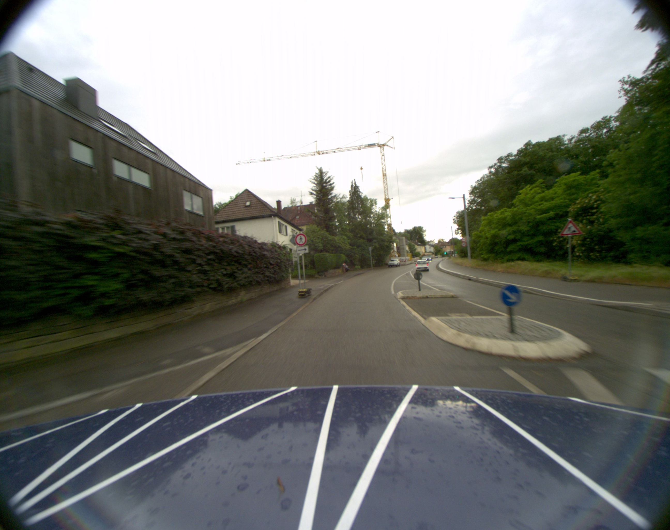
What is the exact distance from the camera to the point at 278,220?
25.8m

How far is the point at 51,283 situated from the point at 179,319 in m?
2.81

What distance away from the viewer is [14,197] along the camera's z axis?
25.1 ft

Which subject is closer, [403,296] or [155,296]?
[155,296]

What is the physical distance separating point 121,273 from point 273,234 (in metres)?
21.1

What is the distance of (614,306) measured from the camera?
735 centimetres

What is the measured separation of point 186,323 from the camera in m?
6.76

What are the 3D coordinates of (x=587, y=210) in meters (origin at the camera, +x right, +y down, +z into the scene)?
(17.37, -3.93, 16.26)

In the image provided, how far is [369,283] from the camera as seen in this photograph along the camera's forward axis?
60.9ft

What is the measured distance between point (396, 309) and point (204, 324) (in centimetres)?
625

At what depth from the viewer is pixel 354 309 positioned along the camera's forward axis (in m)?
8.80

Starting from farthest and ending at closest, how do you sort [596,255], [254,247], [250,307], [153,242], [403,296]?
[596,255], [254,247], [403,296], [250,307], [153,242]

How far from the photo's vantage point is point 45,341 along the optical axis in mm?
4083

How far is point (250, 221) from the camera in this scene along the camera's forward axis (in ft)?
84.6

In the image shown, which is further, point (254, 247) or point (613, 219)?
point (613, 219)

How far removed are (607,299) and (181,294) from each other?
13.7 meters

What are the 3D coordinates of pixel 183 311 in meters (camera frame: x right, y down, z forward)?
(-4.38, 1.25, 6.76)

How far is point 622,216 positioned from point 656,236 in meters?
1.79

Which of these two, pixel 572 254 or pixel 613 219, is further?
pixel 572 254

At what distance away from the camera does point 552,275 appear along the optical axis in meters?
13.2

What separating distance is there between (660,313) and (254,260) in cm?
1293

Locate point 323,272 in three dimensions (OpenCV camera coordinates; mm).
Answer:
(-1427, 513, 26036)

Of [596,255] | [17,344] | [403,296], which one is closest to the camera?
[17,344]
